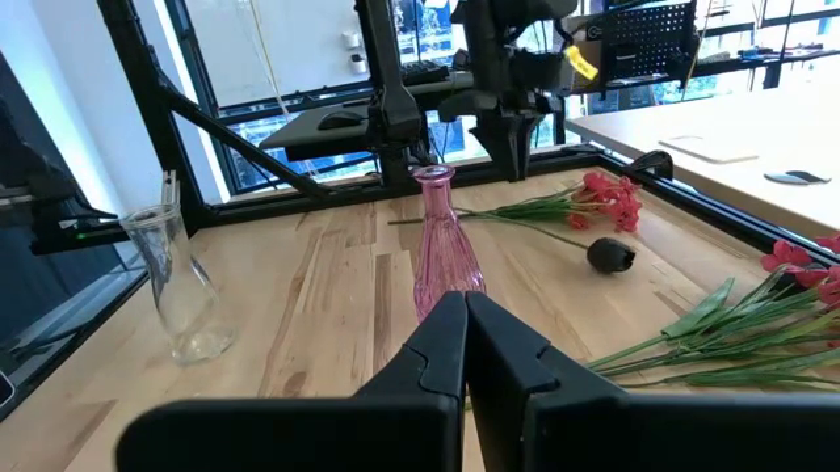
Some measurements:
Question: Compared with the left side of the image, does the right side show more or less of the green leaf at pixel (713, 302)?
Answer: more

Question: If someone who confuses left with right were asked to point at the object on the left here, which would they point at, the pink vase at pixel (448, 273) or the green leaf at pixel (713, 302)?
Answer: the green leaf

